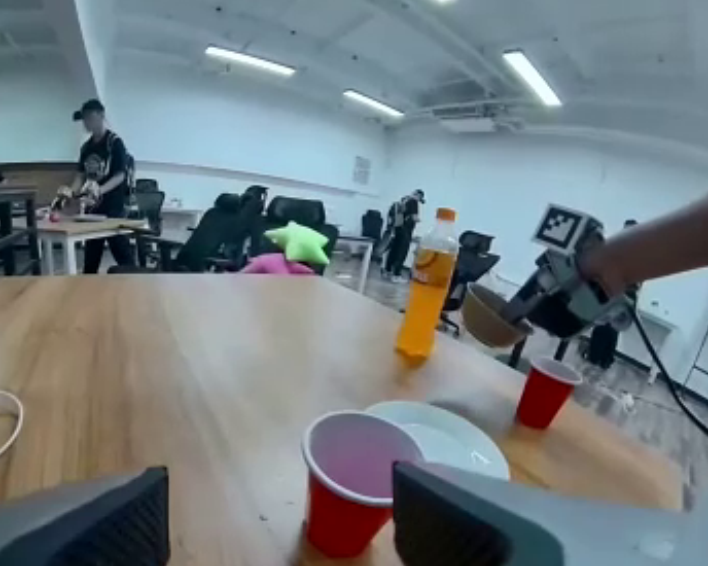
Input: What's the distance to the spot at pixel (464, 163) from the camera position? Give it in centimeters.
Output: approximately 551.7cm
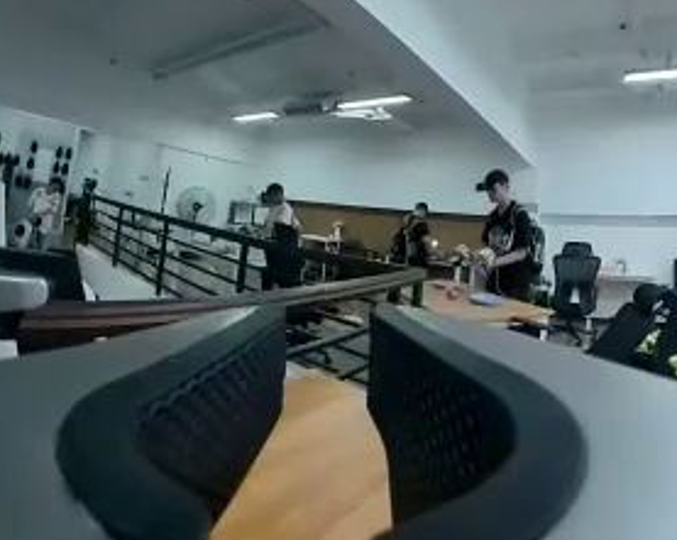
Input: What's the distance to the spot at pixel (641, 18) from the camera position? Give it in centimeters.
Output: approximately 252.2cm
